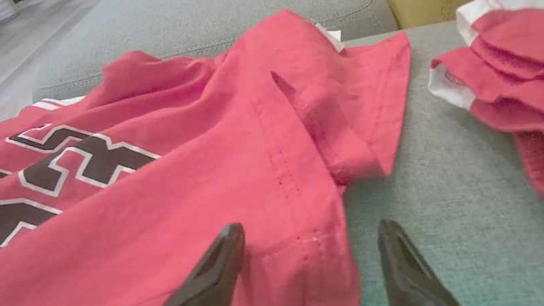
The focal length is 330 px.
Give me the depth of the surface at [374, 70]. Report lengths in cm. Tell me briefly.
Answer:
Somewhere near 21.4 cm.
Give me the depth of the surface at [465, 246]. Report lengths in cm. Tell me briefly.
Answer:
Somewhere near 11.4 cm.
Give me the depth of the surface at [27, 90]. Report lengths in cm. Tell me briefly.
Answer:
Somewhere near 156.1 cm.
